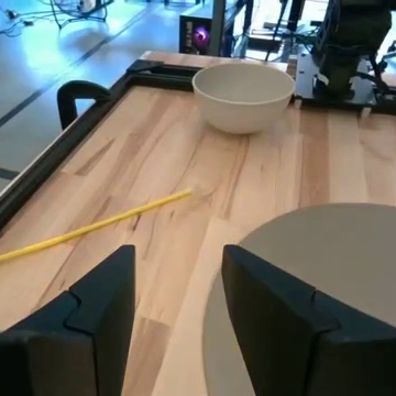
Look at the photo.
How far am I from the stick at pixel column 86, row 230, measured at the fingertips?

12.3 in.

